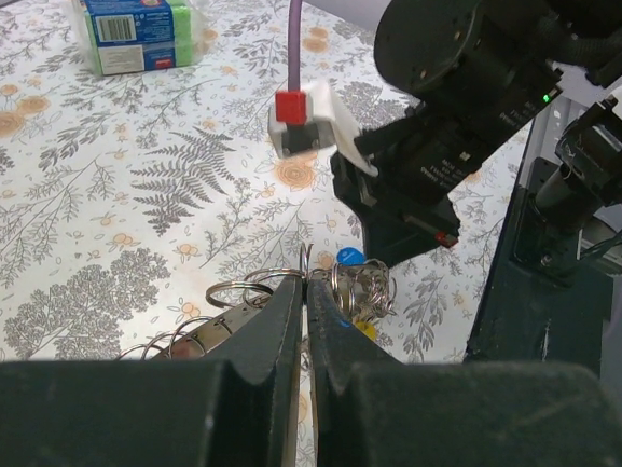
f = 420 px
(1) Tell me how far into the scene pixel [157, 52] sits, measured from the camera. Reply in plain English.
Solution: Looking through the camera, pixel [157, 52] is about 522mm away.
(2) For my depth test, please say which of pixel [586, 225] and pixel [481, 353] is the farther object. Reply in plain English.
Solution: Comparing pixel [586, 225] with pixel [481, 353], the object at greater depth is pixel [586, 225].
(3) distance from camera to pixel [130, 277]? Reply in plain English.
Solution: Pixel [130, 277] lies at roughly 365mm from the camera.
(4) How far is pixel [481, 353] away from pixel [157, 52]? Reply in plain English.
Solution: As the crow flies, pixel [481, 353] to pixel [157, 52] is 501mm.
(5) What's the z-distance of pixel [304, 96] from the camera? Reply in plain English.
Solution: The range from the camera to pixel [304, 96] is 247mm.
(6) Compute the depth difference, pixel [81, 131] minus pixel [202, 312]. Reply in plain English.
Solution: The difference in camera distance, pixel [81, 131] minus pixel [202, 312], is 96mm.
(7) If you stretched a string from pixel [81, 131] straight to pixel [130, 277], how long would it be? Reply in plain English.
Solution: Pixel [81, 131] and pixel [130, 277] sit about 198mm from each other.
